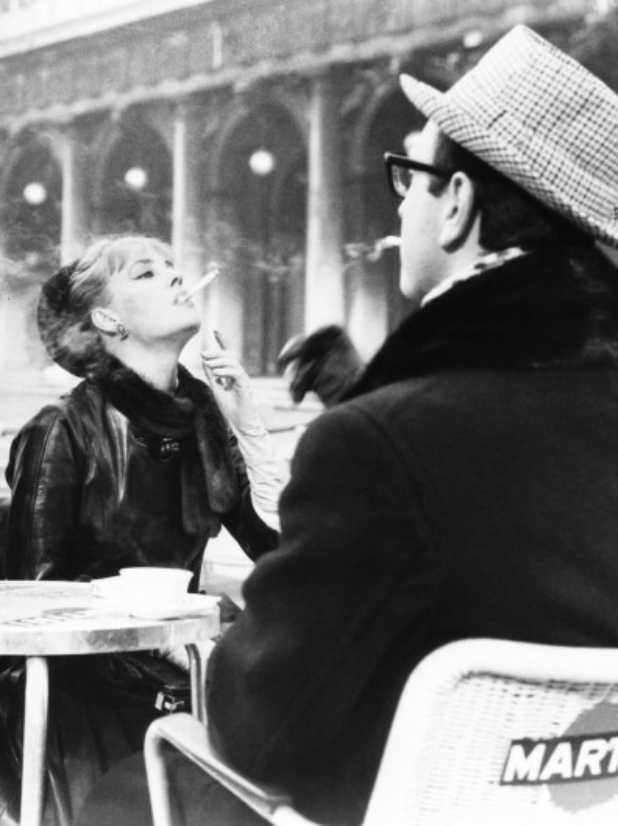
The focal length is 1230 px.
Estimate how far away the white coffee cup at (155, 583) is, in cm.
176.5
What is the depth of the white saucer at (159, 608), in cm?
176.9
